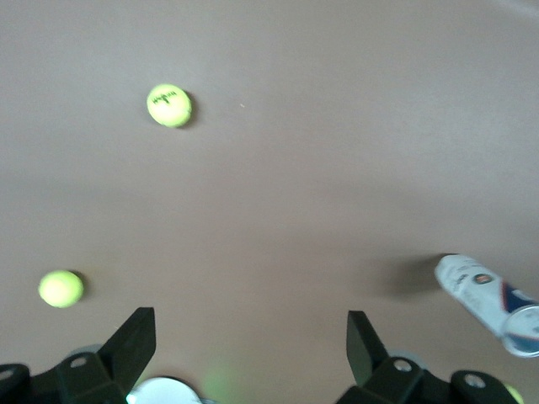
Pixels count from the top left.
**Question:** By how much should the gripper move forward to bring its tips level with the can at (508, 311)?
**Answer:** Around 27.1 cm

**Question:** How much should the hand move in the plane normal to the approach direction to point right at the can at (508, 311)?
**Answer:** 33.3 cm right; 10.8 cm down

